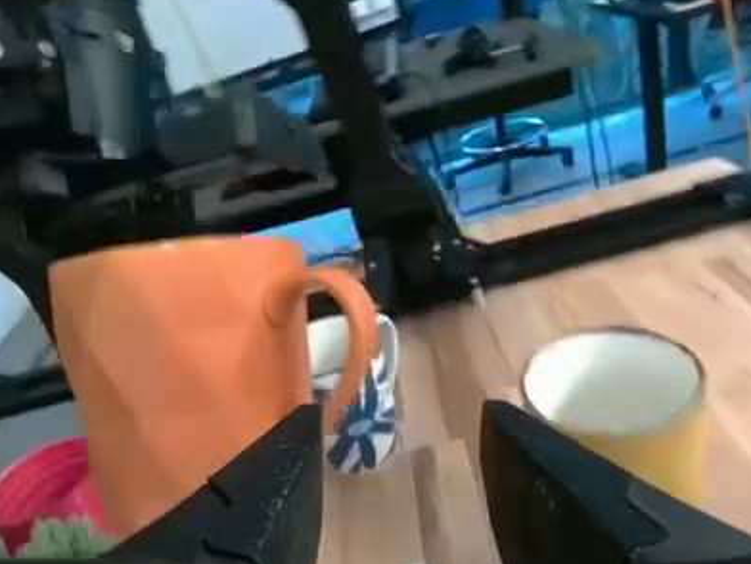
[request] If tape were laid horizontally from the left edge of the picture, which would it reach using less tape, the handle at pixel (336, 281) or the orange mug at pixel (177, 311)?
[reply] The orange mug
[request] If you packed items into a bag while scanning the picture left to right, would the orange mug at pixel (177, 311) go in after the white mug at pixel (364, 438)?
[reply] No
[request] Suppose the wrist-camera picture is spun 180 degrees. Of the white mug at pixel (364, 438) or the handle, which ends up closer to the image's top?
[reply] The white mug
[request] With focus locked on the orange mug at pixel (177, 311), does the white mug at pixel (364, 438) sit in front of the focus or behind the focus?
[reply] Behind the focus
